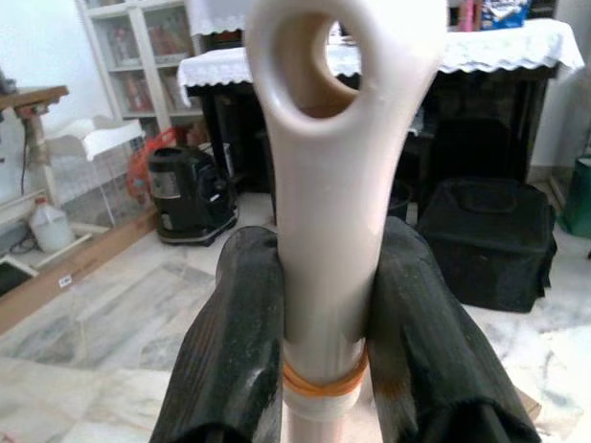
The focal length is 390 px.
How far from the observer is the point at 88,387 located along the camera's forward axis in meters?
1.050

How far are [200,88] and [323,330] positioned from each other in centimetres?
170.9

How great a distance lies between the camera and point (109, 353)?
3.773ft

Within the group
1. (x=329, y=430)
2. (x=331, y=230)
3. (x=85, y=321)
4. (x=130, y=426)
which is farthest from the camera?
(x=85, y=321)

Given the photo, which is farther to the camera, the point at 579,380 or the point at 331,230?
the point at 579,380

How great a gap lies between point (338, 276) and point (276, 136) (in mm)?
28

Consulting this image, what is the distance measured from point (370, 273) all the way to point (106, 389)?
1177 mm

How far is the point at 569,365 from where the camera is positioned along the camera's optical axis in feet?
3.190

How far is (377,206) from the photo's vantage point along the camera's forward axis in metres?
0.070

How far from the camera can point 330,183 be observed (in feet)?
0.213

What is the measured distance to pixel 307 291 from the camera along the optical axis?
0.077 m

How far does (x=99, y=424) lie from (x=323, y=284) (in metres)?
1.116

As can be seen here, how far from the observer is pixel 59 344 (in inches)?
47.52

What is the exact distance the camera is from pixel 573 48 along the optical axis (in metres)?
1.175

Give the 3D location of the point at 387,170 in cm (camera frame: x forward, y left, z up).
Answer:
(6.8, -1.6, 0.9)

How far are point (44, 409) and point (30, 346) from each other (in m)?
0.293

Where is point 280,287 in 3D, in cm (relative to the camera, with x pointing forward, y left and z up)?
(7.3, 0.3, -1.2)

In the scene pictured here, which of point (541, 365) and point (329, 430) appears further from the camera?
point (541, 365)

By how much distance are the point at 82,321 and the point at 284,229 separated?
4.761 ft

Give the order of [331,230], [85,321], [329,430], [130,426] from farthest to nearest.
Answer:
1. [85,321]
2. [130,426]
3. [329,430]
4. [331,230]

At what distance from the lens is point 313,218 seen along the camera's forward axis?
0.225 feet

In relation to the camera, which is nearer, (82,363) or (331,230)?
(331,230)

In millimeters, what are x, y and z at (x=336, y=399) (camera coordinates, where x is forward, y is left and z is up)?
(100, -11, -46)
